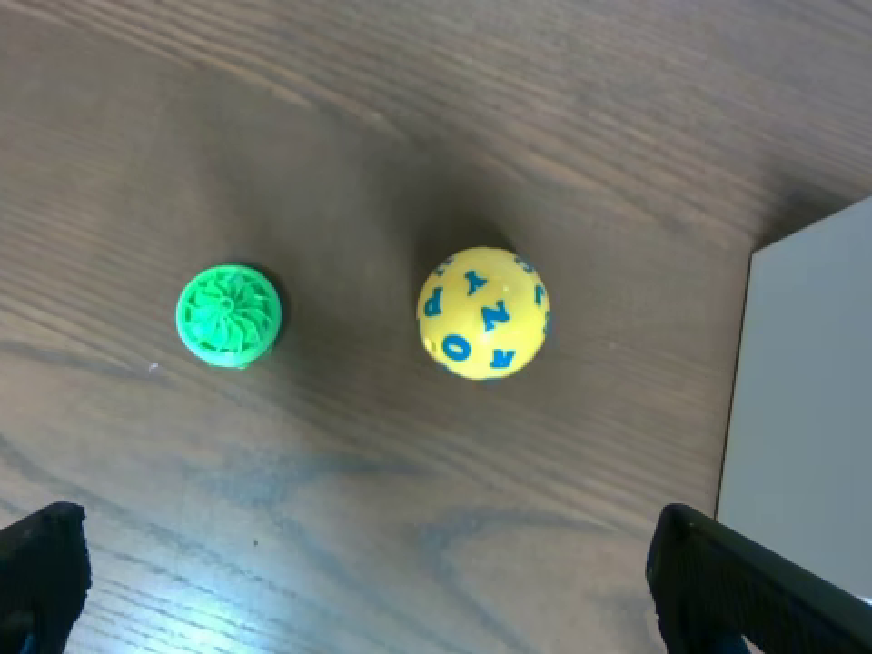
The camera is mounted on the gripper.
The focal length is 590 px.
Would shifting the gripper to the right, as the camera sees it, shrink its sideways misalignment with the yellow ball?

Yes

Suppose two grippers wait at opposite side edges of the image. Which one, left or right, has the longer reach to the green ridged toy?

Right

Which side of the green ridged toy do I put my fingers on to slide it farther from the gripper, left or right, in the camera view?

Right

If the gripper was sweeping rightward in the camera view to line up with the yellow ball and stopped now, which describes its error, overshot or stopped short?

Stopped short

